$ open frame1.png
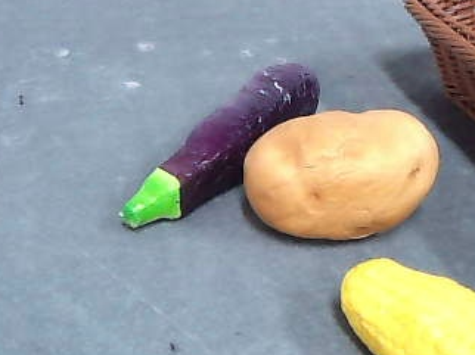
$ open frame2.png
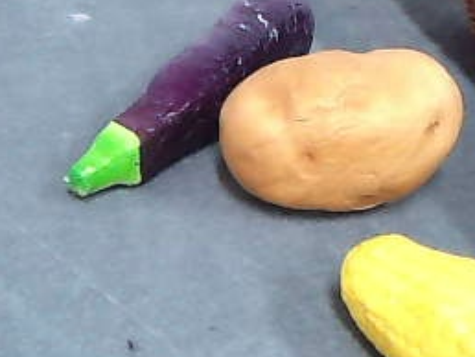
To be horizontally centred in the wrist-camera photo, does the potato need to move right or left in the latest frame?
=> left
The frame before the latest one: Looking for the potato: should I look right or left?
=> right
